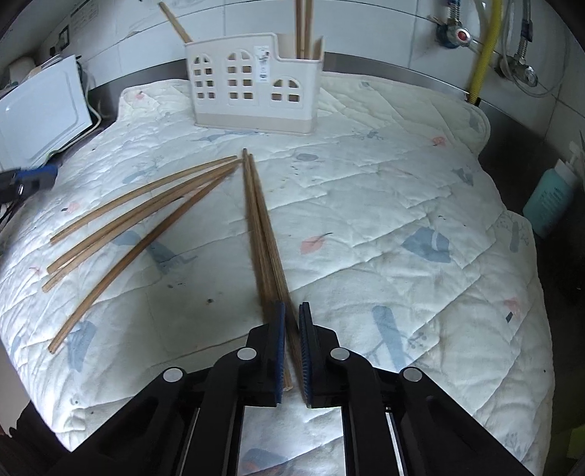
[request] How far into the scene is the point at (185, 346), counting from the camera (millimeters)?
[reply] About 115 mm.
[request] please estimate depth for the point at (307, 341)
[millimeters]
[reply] I'd say 82 mm.
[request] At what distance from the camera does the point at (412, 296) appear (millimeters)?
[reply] 140 mm, roughly.
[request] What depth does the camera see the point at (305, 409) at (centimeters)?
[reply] 9.6 cm.
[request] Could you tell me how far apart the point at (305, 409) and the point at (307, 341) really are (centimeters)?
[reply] The distance is about 4.9 cm.
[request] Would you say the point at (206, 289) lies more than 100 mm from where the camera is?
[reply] yes
